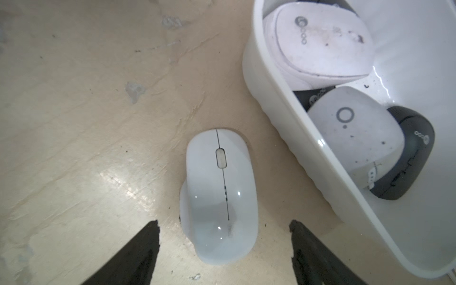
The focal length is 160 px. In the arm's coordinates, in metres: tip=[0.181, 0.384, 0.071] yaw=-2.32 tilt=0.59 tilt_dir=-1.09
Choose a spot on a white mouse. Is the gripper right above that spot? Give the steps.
White mouse: pixel (219, 206)
Where the gripper would land: (217, 214)
Gap right in the picture ≈ 0.001 m
Gap up in the picture ≈ 0.006 m
Picture right, in the arm's axes = (cos(yaw), sin(yaw)) = (cos(-2.32), sin(-2.32)) = (-0.681, -0.732)
Picture up, in the arm's axes = (-sin(yaw), cos(yaw)) = (0.732, -0.681)
Move = gap right · picture right + gap up · picture up = 0.001 · (-0.681, -0.732) + 0.006 · (0.732, -0.681) = (0.004, -0.005) m
Goal = tip + move = (0.181, 0.384) + (0.004, -0.005) = (0.185, 0.379) m
Distance to move = √(0.004² + (-0.005)²) = 0.006 m
Lined up (within 0.02 m)? 0.006 < 0.02, so yes
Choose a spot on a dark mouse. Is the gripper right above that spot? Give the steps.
Dark mouse: pixel (395, 183)
Where the gripper would land: (217, 214)
Gap right in the picture ≈ 0.190 m
Gap up in the picture ≈ 0.017 m
Picture right, in the arm's axes = (cos(yaw), sin(yaw)) = (cos(-2.32), sin(-2.32)) = (-0.681, -0.732)
Picture up, in the arm's axes = (-sin(yaw), cos(yaw)) = (0.732, -0.681)
Move = gap right · picture right + gap up · picture up = 0.190 · (-0.681, -0.732) + 0.017 · (0.732, -0.681) = (-0.117, -0.151) m
Goal = tip + move = (0.181, 0.384) + (-0.117, -0.151) = (0.064, 0.233) m
Distance to move = √((-0.117)² + (-0.151)²) = 0.191 m
Lined up (within 0.02 m)? 0.191 ≥ 0.02, so no
